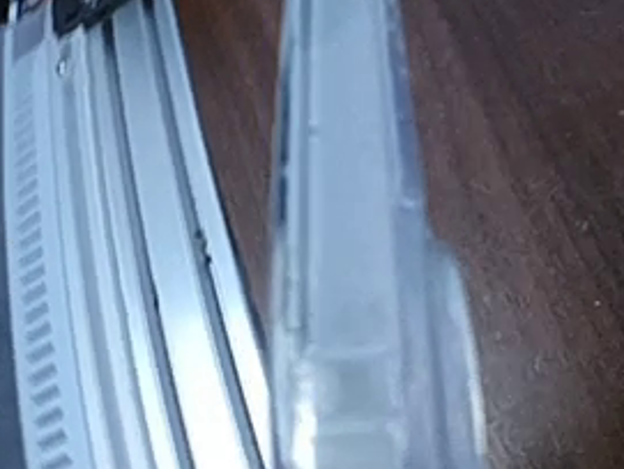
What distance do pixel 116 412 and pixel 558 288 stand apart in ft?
0.604

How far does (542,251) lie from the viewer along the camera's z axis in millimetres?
256

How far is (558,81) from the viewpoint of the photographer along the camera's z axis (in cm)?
27.7

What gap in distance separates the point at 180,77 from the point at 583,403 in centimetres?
25.2

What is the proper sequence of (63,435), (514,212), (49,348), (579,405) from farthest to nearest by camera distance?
(49,348)
(63,435)
(514,212)
(579,405)

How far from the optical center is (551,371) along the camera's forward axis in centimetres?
23.9

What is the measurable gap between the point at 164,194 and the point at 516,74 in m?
0.165

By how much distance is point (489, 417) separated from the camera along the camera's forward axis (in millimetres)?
243

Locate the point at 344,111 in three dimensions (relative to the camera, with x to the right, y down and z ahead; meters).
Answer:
(0.003, -0.010, 0.062)

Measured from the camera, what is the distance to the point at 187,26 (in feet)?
1.308

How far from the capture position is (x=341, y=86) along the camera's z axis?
0.064 meters

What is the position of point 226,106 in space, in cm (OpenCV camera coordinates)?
(-4.0, -5.9, 35.8)

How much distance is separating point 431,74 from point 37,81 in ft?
0.836

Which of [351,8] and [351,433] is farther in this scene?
[351,8]

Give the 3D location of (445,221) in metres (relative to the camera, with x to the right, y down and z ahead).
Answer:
(0.048, -0.004, 0.280)

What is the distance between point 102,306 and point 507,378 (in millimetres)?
184

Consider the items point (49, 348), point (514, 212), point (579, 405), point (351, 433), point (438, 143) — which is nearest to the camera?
point (351, 433)

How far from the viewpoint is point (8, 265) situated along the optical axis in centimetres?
38.7

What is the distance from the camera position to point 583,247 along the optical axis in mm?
249

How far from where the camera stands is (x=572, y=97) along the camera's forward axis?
27.2cm

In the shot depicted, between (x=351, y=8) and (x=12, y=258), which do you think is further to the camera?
(x=12, y=258)

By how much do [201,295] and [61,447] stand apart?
9.4cm

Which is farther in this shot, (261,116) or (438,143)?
(261,116)
